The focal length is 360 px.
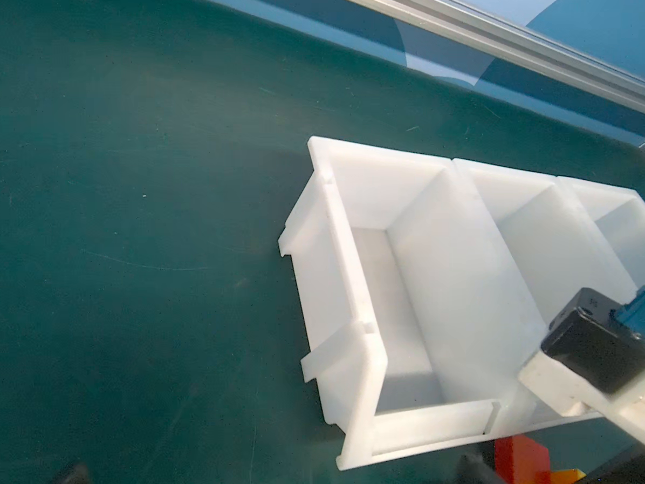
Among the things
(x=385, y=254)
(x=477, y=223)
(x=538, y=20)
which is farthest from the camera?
(x=538, y=20)

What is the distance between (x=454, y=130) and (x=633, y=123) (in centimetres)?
43.0

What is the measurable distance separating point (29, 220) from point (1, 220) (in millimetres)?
15

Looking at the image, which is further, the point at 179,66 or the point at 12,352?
the point at 179,66

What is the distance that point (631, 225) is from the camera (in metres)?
0.397

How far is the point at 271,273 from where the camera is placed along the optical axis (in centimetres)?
26.1

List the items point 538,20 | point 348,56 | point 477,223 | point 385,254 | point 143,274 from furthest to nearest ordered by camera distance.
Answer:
1. point 538,20
2. point 348,56
3. point 385,254
4. point 477,223
5. point 143,274

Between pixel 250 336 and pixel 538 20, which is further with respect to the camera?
pixel 538 20

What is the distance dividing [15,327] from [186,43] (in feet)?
0.942

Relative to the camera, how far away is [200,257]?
24.1cm

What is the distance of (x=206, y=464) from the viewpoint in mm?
183

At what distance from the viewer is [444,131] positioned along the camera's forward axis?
47.1cm

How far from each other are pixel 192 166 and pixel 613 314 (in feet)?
0.865

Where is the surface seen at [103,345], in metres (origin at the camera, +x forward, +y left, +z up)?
(0.187, 0.125, -0.055)

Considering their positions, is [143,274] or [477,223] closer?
[143,274]

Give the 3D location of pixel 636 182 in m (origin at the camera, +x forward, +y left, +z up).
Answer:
(0.640, -0.475, 0.084)

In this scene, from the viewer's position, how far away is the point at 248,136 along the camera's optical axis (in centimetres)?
32.0

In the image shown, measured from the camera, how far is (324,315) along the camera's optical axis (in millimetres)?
224

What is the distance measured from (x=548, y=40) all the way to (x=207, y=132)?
0.495 m

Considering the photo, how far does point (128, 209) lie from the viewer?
0.767ft

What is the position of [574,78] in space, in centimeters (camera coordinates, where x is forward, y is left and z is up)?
(57.0, -34.2, 21.1)

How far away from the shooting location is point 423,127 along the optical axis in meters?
0.455

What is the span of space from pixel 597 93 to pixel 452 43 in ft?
0.786
